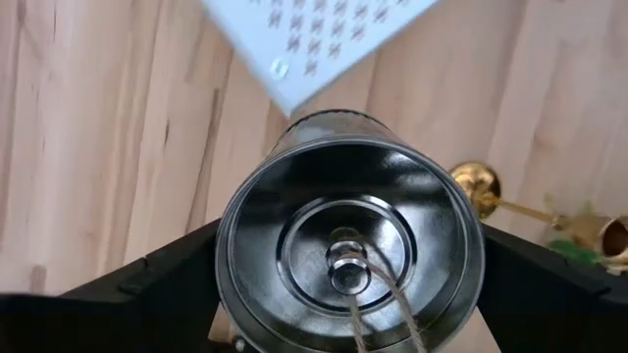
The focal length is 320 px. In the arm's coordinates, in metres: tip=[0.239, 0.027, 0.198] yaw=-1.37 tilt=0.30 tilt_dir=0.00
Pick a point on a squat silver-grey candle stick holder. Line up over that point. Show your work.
Squat silver-grey candle stick holder: at (348, 255)
Going straight down, the gripper lands at: (346, 235)
Error right in the image ≈ -0.004 m
Error up in the image ≈ 0.002 m
Image right, in the arm's axes = (cos(yaw), sin(yaw)) = (cos(-1.37), sin(-1.37)) = (0.199, -0.980)
Image up, in the arm's axes = (-sin(yaw), cos(yaw)) = (0.980, 0.199)
Move = error right × image right + error up × image up = -0.004 × (0.199, -0.980) + 0.002 × (0.980, 0.199) = (0.001, 0.004) m
New position = tip + move = (0.239, 0.027) + (0.001, 0.004) = (0.240, 0.031) m
Distance to move = √(0.001² + 0.004²) = 0.004 m
Already lined up (within 0.02 m)? 0.004 < 0.02, so yes
